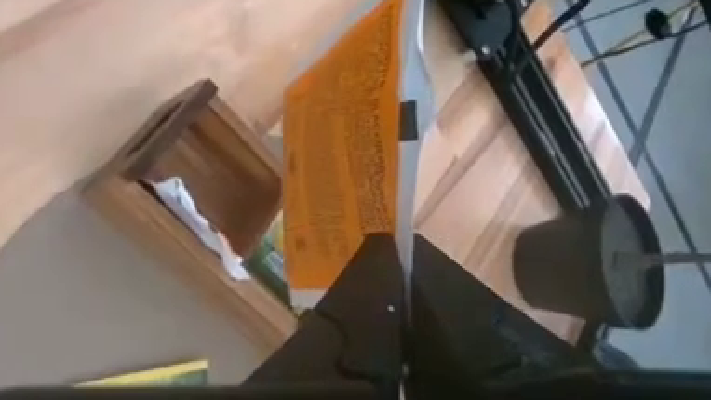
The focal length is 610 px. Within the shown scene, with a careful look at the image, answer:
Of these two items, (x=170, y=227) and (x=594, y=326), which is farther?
(x=594, y=326)

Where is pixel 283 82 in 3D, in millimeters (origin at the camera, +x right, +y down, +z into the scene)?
(-52, -85, 431)

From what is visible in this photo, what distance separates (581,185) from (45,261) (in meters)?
0.549

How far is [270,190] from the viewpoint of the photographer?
367mm

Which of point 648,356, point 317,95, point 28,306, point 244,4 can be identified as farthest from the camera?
point 648,356

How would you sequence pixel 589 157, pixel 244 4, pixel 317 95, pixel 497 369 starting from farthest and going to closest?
pixel 589 157
pixel 244 4
pixel 317 95
pixel 497 369

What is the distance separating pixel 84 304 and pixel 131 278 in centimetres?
2.8

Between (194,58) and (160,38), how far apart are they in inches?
0.97

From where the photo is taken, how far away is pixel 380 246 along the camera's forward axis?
100 millimetres

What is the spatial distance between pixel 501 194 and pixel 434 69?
0.457 ft

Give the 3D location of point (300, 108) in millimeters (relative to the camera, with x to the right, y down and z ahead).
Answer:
(-13, -21, 139)

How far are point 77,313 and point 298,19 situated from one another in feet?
0.848

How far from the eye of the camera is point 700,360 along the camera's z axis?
115.39 inches

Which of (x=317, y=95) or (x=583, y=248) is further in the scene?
(x=583, y=248)

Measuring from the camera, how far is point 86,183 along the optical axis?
0.329 m

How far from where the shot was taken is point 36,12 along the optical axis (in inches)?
12.65

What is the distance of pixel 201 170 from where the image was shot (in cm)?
36.7

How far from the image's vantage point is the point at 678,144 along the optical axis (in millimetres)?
3194

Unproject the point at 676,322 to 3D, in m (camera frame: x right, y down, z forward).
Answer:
(1.464, 0.556, 2.834)

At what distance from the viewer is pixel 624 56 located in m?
2.937

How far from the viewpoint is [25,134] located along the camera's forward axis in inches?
12.22

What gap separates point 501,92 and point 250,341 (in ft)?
1.205

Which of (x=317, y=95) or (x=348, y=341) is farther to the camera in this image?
(x=317, y=95)
